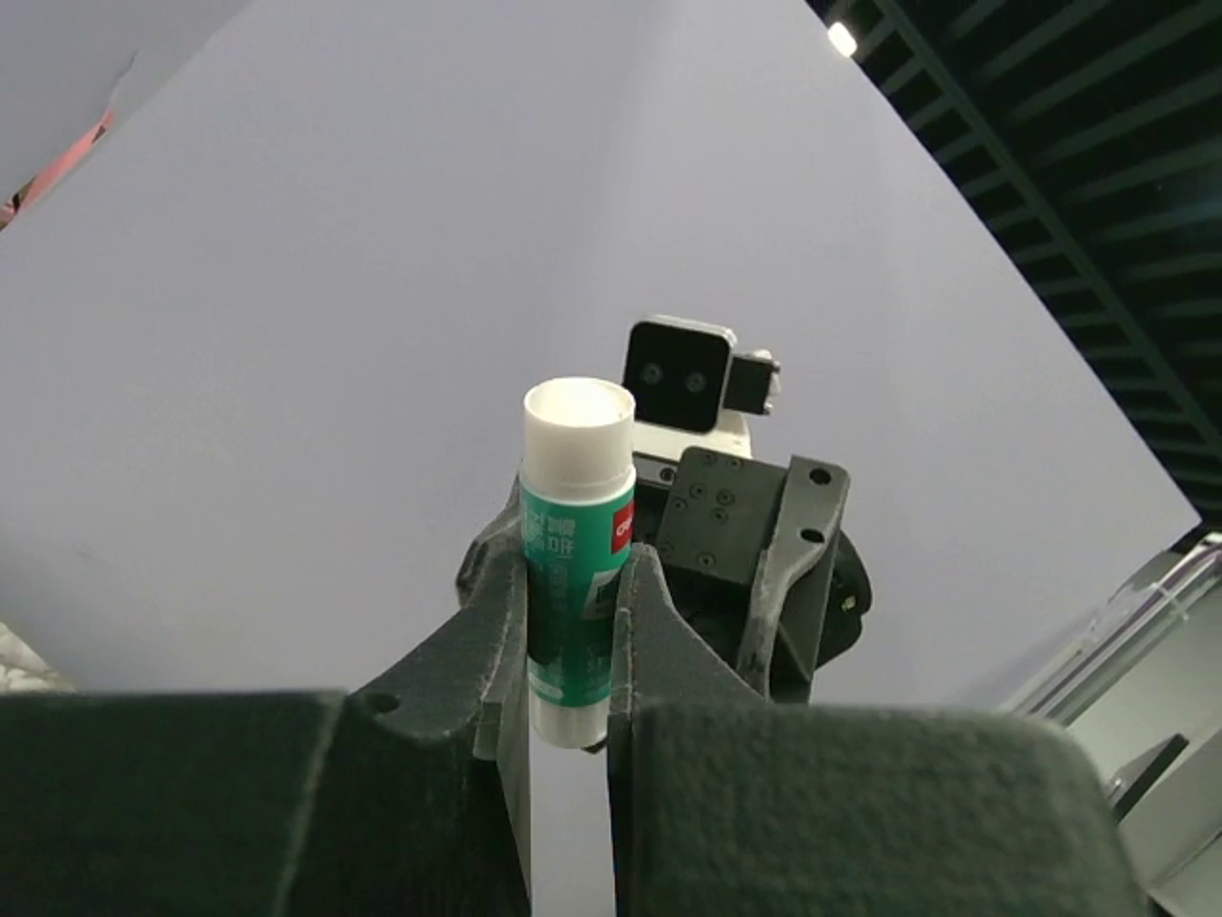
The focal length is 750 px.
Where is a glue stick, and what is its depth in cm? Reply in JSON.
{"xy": [579, 476], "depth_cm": 12.0}
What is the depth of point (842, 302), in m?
0.724
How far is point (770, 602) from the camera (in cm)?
19.4
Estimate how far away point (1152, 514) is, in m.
0.777
